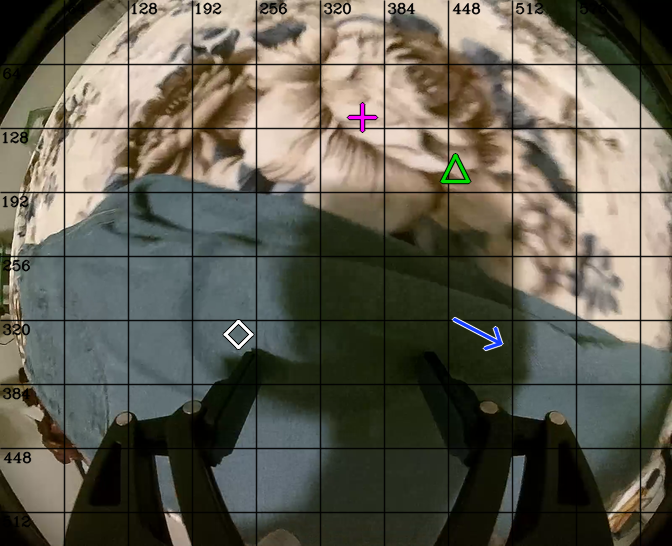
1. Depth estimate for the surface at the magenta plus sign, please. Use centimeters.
That's 11.6 cm.
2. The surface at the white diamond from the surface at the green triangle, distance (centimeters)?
About 13.6 cm.
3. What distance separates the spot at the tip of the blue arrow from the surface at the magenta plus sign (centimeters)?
Straight line: 13.5 cm.
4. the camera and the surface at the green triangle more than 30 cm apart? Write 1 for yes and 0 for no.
0
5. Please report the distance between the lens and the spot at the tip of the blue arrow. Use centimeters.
It's roughly 10.8 cm from the lens.
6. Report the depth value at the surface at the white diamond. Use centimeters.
It's roughly 11.3 cm from the lens.
